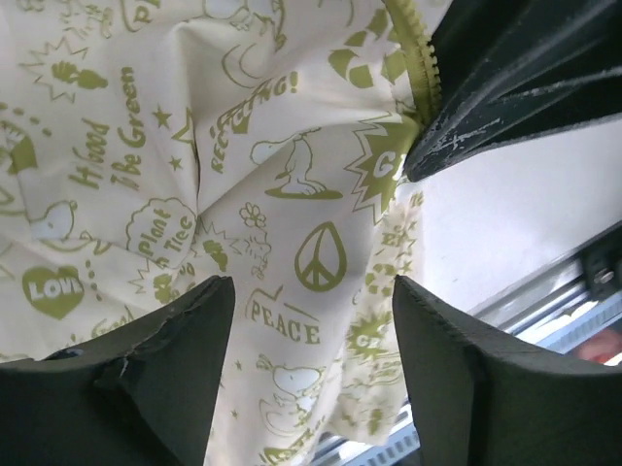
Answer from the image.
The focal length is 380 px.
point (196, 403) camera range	11 centimeters
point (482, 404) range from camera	7 centimeters
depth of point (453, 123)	12 centimeters
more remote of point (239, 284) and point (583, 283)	point (583, 283)
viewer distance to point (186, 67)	17 centimeters
